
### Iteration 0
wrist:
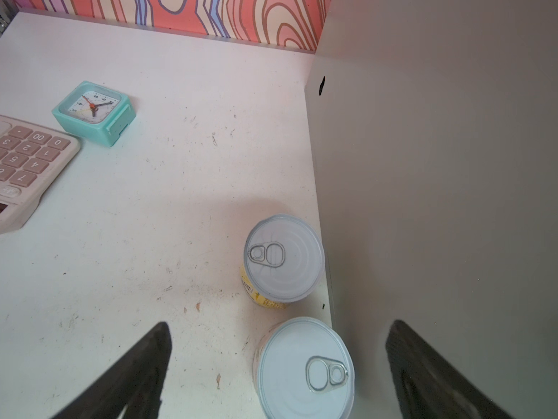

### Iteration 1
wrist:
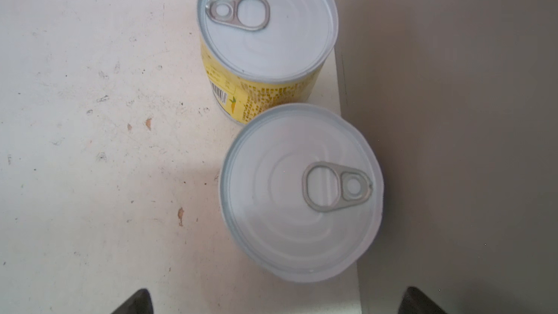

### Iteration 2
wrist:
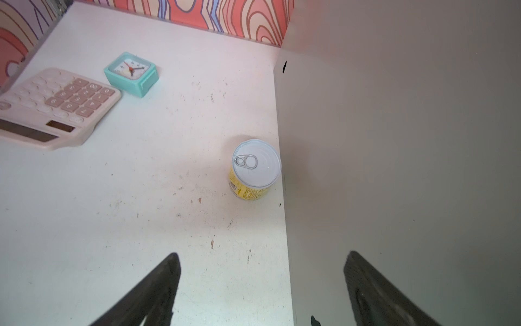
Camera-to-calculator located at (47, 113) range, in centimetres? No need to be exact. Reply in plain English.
Estimated at 26 cm.
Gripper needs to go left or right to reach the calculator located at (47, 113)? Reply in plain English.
The answer is left.

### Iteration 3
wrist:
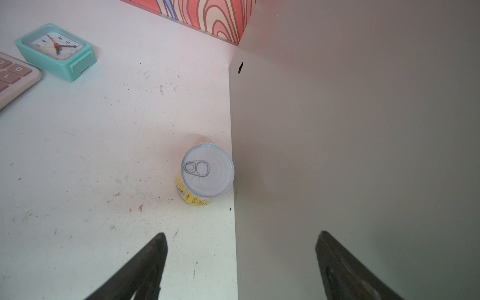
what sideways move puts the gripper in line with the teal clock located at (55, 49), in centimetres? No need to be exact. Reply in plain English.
Probably 27 cm left.
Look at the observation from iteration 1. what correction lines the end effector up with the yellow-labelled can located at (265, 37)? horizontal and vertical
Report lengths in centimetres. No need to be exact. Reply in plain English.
It needs 0 cm left and 8 cm up.
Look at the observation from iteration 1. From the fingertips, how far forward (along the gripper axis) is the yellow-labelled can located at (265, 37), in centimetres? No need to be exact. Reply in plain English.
I'd say 8 cm.
